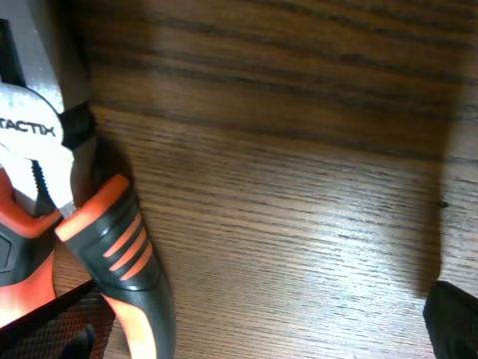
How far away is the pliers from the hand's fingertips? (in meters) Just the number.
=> 0.064
